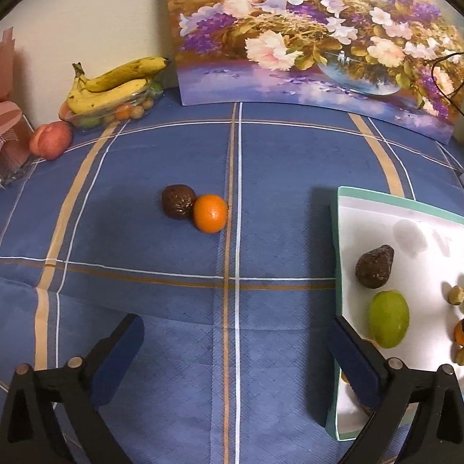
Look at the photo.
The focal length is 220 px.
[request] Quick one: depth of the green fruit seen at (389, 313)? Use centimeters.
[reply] about 14 centimeters
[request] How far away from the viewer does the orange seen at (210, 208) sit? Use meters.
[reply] about 0.19 meters
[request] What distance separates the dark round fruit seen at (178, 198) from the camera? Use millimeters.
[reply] about 200 millimeters
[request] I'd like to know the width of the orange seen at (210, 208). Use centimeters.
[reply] about 3 centimeters
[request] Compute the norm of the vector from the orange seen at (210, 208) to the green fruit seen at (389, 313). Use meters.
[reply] about 0.17 meters
